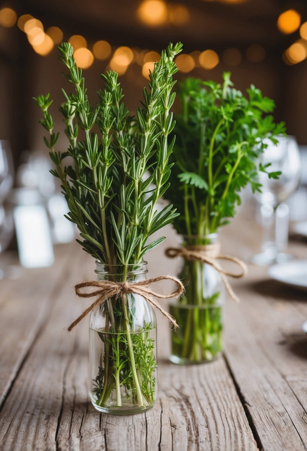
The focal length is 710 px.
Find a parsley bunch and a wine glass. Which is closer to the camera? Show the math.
Parsley bunch: at (217, 150), depth: about 70.2 cm
Wine glass: at (277, 198), depth: about 113.5 cm
Compare the depths: 70.2 < 113.5
Closer to the camera: parsley bunch
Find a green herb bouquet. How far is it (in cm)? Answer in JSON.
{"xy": [119, 221], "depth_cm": 59.3}
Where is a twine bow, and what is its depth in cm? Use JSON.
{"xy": [124, 290], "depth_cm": 59.4}
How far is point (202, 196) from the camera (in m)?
0.72
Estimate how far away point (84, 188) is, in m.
0.61
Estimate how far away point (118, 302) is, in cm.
60.2
